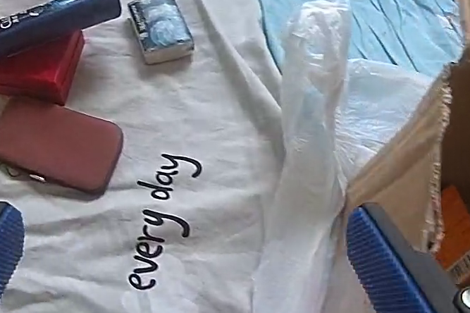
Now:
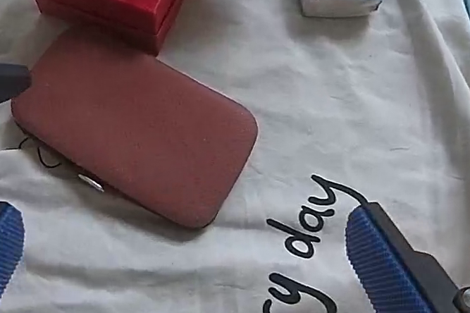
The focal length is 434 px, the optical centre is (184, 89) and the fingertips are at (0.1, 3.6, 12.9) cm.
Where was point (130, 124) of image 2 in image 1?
[53, 143]
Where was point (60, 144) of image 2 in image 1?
[18, 161]
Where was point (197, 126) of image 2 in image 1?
[90, 139]
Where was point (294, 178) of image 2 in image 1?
[151, 157]
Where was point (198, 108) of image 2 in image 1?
[89, 130]
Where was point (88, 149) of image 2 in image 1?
[33, 161]
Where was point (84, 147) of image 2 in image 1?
[31, 160]
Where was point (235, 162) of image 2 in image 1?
[113, 154]
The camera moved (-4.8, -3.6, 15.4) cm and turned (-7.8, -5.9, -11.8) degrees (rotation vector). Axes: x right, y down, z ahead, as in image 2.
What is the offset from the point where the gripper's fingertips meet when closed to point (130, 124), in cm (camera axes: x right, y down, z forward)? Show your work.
Match in image 1: (53, 143)
Lens distortion: small
Without the rotation = (53, 143) rotated by (7.8, 5.9, 11.8) degrees = (99, 61)
Disparity in y = 61 - 124 = -63 px
Pixels from centre = 61 - 89 = -28 px
Depth = (focal length * move down - pixels from centre * move ahead) / disparity = (434 * (-3.6) - (-28) * 15.4) / (-63) = (-1562.4 - (-431.2)) / (-63) = -1131.2 / (-63) = 18.0 cm
Right of the camera = (x - centre x) * depth / focal length = (130 - 184) * 18.0 / 434 = -2.2 cm
Down from the camera = (y - centre y) * depth / focal length = (124 - 89) * 18.0 / 434 = 1.5 cm
Offset = (right, down, depth) - fingertips = (-2.2, 1.5, 18.0) - (0.1, 3.6, 12.9) = (-2.3, -2.1, 5.1) cm
Would the fingertips close on that exact spot? no
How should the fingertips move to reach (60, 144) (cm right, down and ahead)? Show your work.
Match in image 1: (18, 161)
Lens distortion: large, but it has little effect on this depth
Without the rotation = (18, 161) rotated by (7.8, 5.9, 11.8) degrees = (64, 71)
Disparity in y = 71 - 144 = -73 px
Pixels from centre = 71 - 89 = -18 px
Depth = (focal length * move down - pixels from centre * move ahead) / disparity = (434 * (-3.6) - (-18) * 15.4) / (-73) = (-1562.4 - (-277.2)) / (-73) = -1285.2 / (-73) = 17.6 cm
Right of the camera = (x - centre x) * depth / focal length = (60 - 184) * 17.6 / 434 = -5.0 cm
Down from the camera = (y - centre y) * depth / focal length = (144 - 89) * 17.6 / 434 = 2.2 cm
Offset = (right, down, depth) - fingertips = (-5.0, 2.2, 17.6) - (0.1, 3.6, 12.9) = (-5.1, -1.4, 4.7) cm
Would the fingertips close on that exact spot? no
